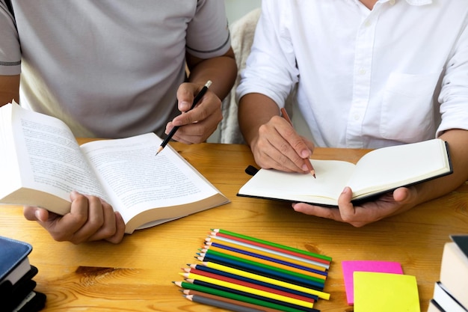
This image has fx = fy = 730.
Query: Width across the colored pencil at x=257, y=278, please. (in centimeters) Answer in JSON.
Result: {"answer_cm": 0.6}
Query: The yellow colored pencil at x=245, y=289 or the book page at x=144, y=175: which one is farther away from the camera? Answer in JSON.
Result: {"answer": "book page"}
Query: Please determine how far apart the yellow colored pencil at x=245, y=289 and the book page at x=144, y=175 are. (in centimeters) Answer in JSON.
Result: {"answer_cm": 27.0}
